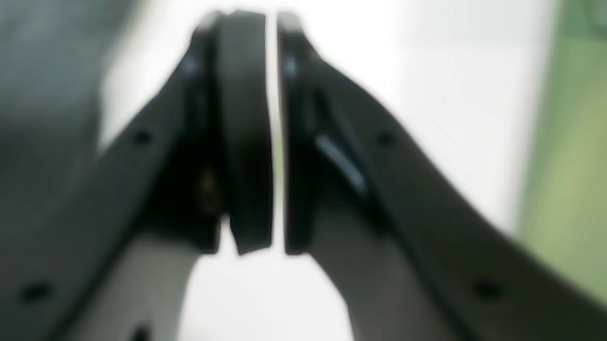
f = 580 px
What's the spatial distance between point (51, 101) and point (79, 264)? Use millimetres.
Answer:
246 millimetres
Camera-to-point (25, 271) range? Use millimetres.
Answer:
60 millimetres
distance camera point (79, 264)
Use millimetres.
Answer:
61 millimetres
